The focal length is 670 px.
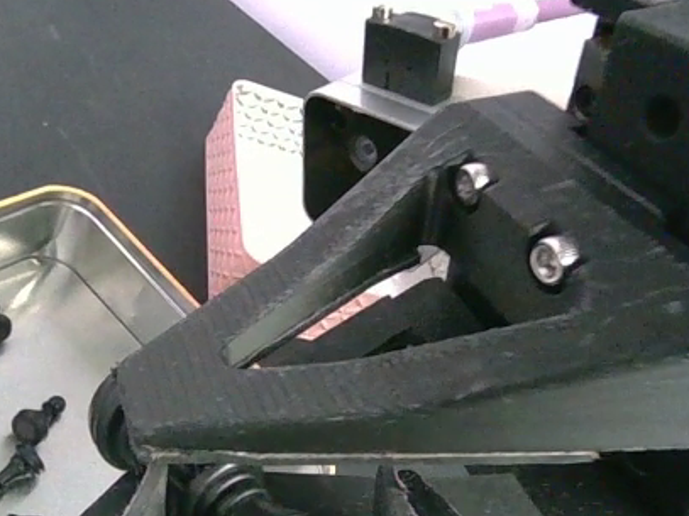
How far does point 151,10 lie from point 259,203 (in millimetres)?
234

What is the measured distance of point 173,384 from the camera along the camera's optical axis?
91 mm

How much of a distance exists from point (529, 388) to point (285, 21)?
65.5cm

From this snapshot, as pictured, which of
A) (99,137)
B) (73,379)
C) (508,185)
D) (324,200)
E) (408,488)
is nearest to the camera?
(408,488)

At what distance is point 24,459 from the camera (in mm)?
242

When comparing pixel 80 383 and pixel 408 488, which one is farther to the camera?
pixel 80 383

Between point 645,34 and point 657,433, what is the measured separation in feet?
0.184

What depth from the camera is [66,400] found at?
281mm

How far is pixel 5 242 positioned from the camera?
29.1 cm

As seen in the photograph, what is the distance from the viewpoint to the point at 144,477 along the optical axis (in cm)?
8.4

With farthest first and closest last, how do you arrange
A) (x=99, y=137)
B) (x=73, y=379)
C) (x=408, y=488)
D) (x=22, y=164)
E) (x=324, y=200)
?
(x=99, y=137) → (x=22, y=164) → (x=73, y=379) → (x=324, y=200) → (x=408, y=488)

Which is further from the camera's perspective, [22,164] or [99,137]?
[99,137]

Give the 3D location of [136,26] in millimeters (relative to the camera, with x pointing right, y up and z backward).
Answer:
(-169, 188, -527)

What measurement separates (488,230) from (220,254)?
0.272 metres

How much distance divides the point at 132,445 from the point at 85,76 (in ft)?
1.383

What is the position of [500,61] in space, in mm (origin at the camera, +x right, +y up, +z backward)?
(133, 170, -597)

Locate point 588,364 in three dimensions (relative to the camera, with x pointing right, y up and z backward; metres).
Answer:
(0.028, -0.013, -0.081)

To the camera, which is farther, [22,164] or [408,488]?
[22,164]

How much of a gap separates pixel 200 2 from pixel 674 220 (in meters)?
0.595

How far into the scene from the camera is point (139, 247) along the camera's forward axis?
29.4 centimetres

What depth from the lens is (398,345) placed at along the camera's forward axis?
5.33 inches

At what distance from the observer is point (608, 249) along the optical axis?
9.1cm

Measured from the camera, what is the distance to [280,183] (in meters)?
0.473
